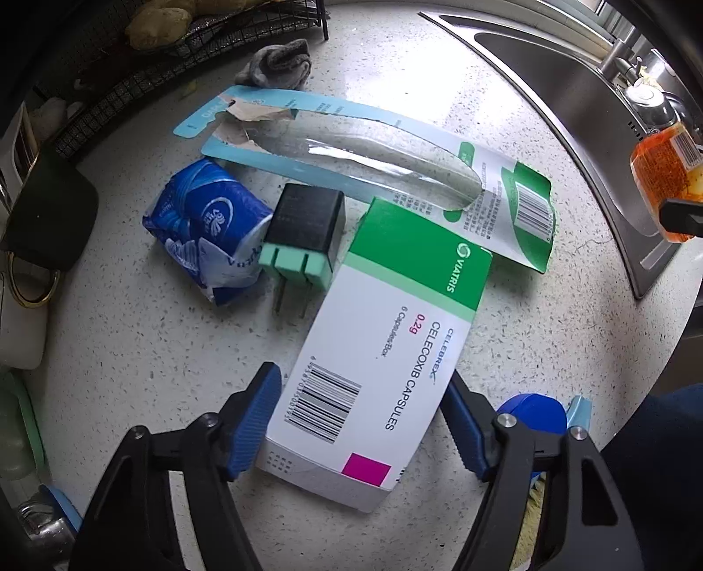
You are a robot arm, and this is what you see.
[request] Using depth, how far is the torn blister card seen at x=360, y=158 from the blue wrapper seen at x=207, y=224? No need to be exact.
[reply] 8 cm
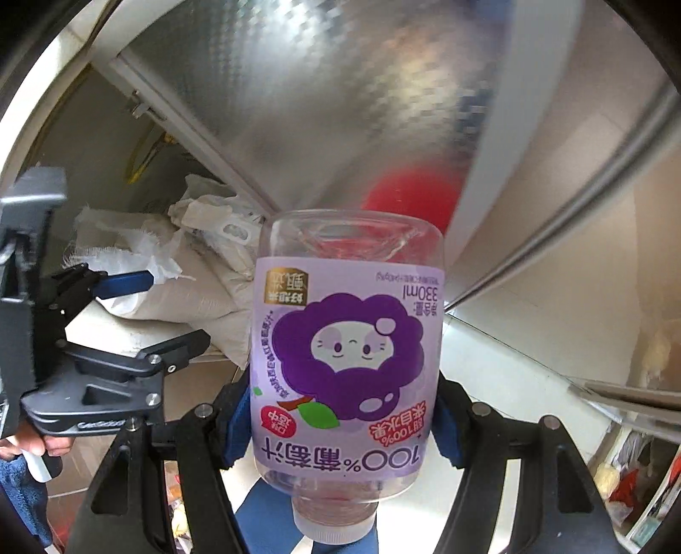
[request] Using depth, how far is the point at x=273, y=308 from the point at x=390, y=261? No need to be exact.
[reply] 4 cm
